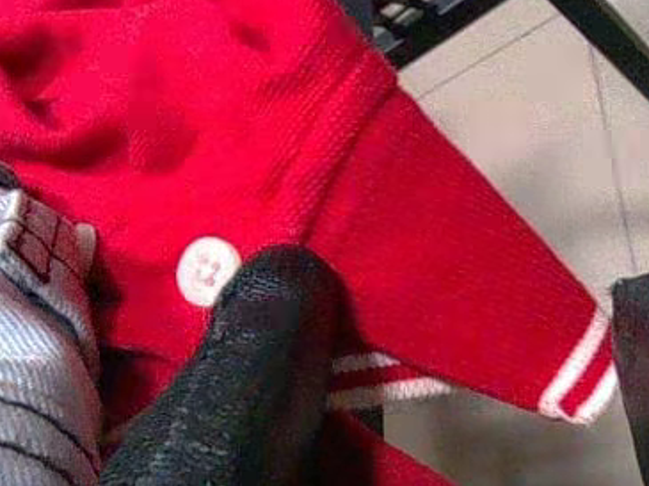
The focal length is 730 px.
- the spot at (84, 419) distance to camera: 10.0 centimeters
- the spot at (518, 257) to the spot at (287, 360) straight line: 4.4 centimeters
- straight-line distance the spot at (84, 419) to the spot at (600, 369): 7.0 centimeters
